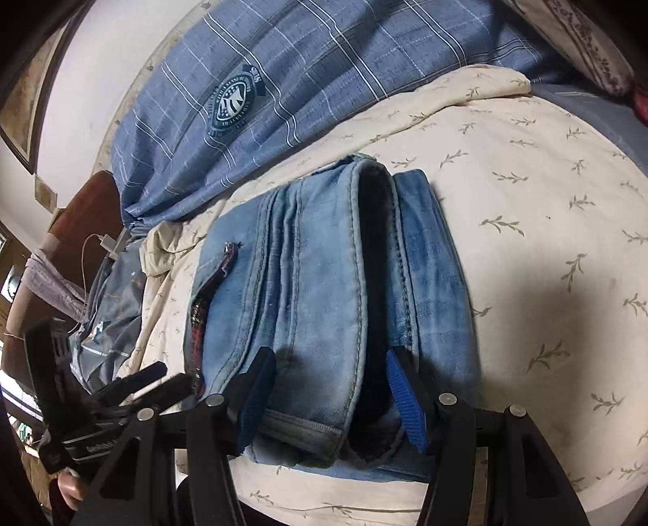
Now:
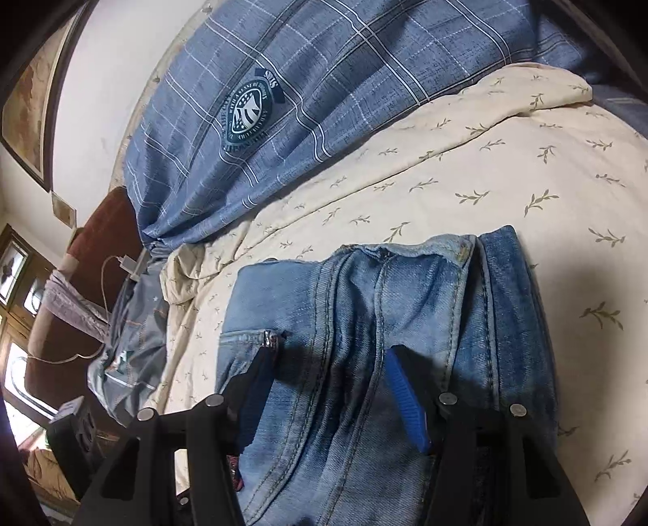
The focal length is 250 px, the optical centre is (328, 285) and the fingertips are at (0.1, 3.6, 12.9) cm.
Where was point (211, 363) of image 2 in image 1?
[184, 318]
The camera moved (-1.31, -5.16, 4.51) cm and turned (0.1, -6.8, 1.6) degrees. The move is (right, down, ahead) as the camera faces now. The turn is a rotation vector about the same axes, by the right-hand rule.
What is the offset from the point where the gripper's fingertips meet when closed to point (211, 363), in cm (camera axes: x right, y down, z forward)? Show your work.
Same point in image 1: (184, 318)
Lens distortion: too large to triangulate
Estimated depth ≈ 30.2 cm
Right of the camera ≈ -16.1 cm
Down from the camera ≈ 10.7 cm
Offset = (right, down, depth) - fingertips = (-16.1, 10.7, 30.2) - (0.1, 3.6, 12.9) = (-16.2, 7.1, 17.3) cm
Is that point where the fingertips would close? no
